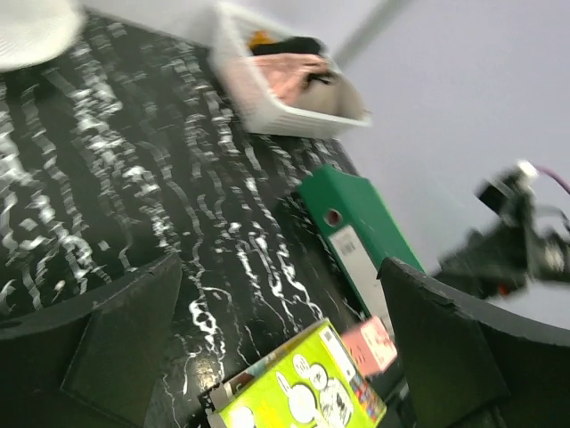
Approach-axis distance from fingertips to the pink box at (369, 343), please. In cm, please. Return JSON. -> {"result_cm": 9.2}
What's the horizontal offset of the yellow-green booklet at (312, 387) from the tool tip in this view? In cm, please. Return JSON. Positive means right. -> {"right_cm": 3.1}
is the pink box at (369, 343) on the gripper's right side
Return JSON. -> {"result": true}
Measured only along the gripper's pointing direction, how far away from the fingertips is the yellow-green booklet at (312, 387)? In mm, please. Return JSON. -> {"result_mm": 24}
